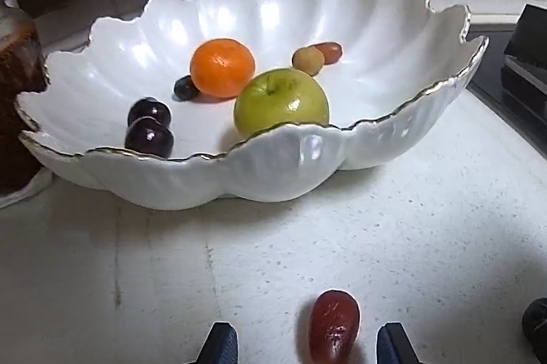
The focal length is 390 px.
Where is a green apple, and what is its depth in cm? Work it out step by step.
Location: (277, 96)
Opposite edges: (233, 107), (324, 92)
Span in pixels = sqrt((324 - 233)^2 + (107 - 92)^2) = 92 px
Real span: about 4.5 cm
Depth = focal length * real span / span in pixels = 390 * 4.5 / 92 = 19.1 cm
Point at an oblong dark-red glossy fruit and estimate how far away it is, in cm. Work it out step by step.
Location: (333, 327)
Opposite edges: (309, 328), (356, 336)
Span in pixels = sqrt((356 - 309)^2 + (336 - 328)^2) = 48 px
Real span: about 1.8 cm
Depth = focal length * real span / span in pixels = 390 * 1.8 / 48 = 14.6 cm
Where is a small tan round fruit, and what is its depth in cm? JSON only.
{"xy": [309, 58], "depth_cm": 25.8}
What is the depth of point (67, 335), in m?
0.155
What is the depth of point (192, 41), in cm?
29.9
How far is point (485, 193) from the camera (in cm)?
19.3
